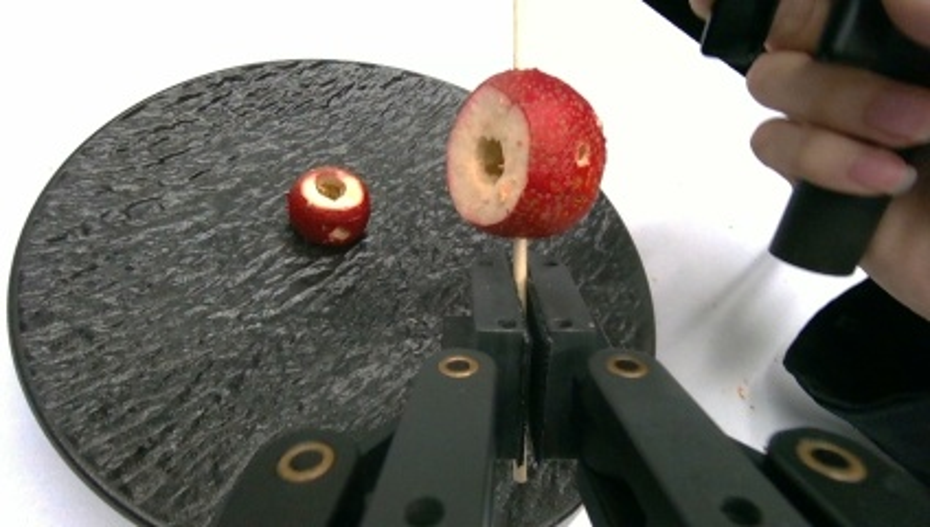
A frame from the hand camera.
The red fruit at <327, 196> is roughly 3 centimetres across.
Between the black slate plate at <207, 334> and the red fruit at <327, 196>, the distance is 6 centimetres.
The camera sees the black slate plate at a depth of 14 centimetres.
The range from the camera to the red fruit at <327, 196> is 17 centimetres.
